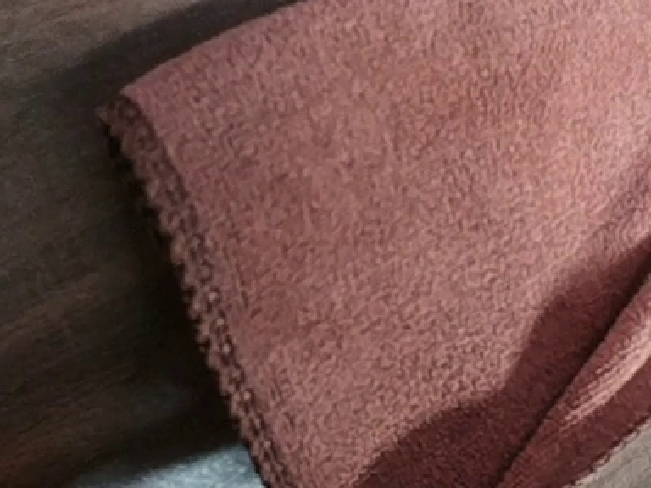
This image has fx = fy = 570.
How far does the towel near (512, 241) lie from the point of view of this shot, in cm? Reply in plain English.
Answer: About 12.9 centimetres.
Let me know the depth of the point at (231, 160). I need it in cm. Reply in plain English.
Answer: Approximately 10.0 centimetres.
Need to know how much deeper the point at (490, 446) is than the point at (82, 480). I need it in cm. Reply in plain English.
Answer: I'd say 2.7 centimetres.
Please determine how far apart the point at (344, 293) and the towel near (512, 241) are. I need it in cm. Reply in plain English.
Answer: I'd say 4.4 centimetres.
